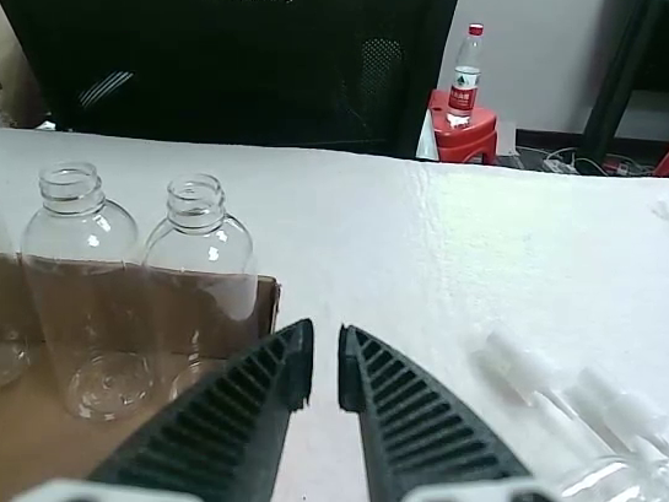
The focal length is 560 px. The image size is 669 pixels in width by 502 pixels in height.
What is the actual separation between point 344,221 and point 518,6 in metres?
1.42

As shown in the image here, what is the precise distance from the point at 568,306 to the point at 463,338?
0.09m

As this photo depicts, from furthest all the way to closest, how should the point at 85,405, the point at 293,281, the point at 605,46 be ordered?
the point at 605,46 → the point at 293,281 → the point at 85,405

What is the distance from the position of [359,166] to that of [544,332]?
9.03 inches

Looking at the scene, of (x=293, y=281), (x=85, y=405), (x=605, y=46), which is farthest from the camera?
(x=605, y=46)

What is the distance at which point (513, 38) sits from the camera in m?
1.64

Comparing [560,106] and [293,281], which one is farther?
[560,106]

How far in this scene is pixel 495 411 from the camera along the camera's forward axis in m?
0.31

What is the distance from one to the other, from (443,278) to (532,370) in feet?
0.32

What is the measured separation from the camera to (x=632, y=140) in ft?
5.99

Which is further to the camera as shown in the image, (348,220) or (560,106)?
(560,106)

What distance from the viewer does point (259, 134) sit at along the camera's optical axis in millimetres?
634

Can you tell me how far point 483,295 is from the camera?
39.3 cm

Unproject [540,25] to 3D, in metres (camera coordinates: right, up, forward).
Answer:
(0.598, 0.656, 1.612)

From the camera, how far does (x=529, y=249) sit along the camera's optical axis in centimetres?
44.2

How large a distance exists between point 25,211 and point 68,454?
24.5cm

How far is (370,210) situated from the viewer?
46.4 cm

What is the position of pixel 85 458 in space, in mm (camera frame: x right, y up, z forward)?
(-112, -93, 252)

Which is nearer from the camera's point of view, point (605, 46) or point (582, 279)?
point (582, 279)

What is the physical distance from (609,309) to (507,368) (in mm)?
112

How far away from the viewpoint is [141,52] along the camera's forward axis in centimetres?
58.8

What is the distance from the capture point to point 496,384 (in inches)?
12.86

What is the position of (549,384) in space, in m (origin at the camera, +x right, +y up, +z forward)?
(0.124, -0.077, 0.325)
